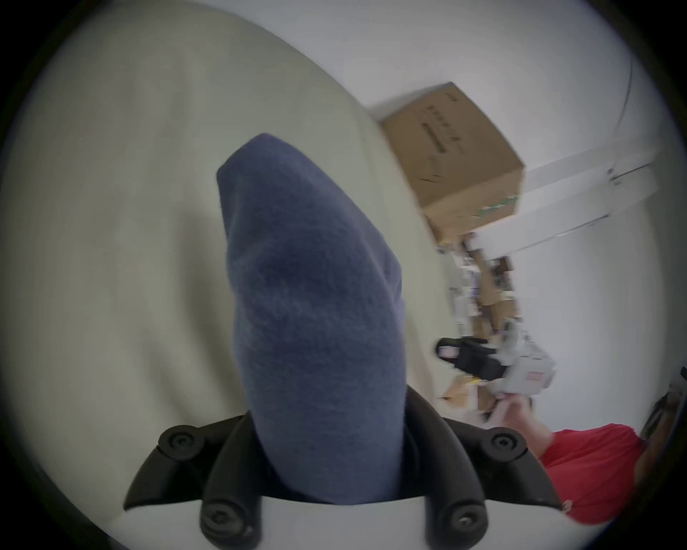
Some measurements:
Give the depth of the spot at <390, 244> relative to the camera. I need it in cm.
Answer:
37.3 cm.
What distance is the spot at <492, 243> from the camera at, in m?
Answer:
2.382 m.
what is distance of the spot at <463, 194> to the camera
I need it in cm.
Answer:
67.6 cm.
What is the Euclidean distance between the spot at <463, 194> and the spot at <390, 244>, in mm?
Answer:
558 mm.
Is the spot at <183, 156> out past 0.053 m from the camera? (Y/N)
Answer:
Y.
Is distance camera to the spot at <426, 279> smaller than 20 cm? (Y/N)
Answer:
N.
